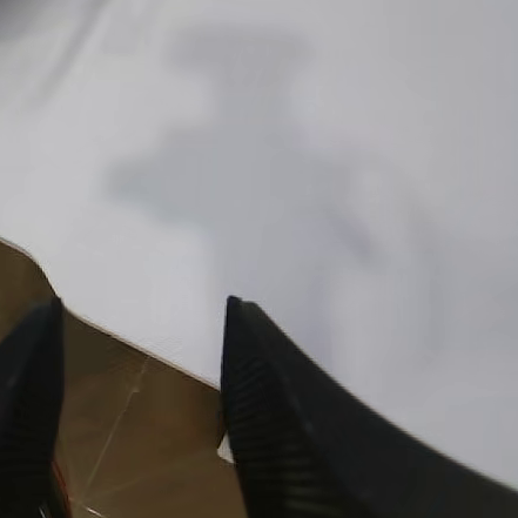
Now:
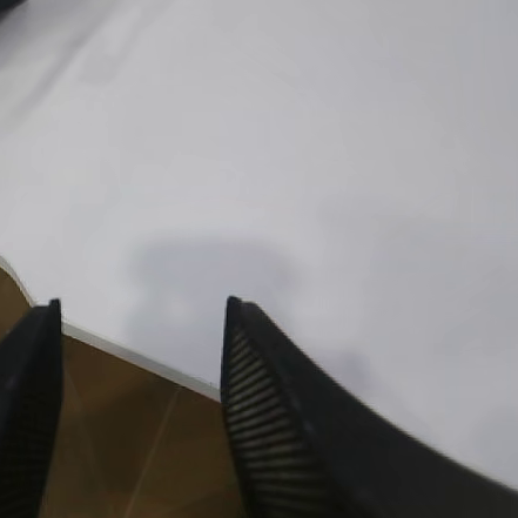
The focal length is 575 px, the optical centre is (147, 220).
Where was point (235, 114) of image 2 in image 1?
[257, 96]
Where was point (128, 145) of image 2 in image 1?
[148, 132]
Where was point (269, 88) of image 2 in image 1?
[295, 64]
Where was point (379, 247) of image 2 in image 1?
[381, 251]
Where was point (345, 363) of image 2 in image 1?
[334, 367]
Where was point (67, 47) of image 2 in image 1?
[88, 8]
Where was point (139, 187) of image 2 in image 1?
[157, 182]
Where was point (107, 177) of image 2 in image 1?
[127, 170]
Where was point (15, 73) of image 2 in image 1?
[35, 42]
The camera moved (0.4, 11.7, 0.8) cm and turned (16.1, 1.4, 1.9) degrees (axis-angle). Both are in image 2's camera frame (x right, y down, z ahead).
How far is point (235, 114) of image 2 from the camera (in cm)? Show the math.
Same point in image 1: (257, 96)
Lens distortion: small
With the camera's turn undone = (257, 96) rotated by (-16.1, -1.4, -1.9) degrees = (239, 256)
Disparity in y = 256 − 114 = 142 px
Pixels from centre = 256 − 220 = 36 px
Depth = (focal length × move down − pixels from centre × move ahead) / disparity = (575 × 11.7 − 36 × 0.8) / 142 = (6727.5 − 28.8) / 142 = 6698.7 / 142 = 47.2 cm
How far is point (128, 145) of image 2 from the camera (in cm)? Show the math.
Same point in image 1: (148, 132)
Lens distortion: small
With the camera's turn undone = (148, 132) rotated by (-16.1, -1.4, -1.9) degrees = (134, 295)
Disparity in y = 295 − 145 = 150 px
Pixels from centre = 295 − 220 = 75 px
Depth = (focal length × move down − pixels from centre × move ahead) / disparity = (575 × 11.7 − 75 × 0.8) / 150 = (6727.5 − 60) / 150 = 6667.5 / 150 = 44.5 cm
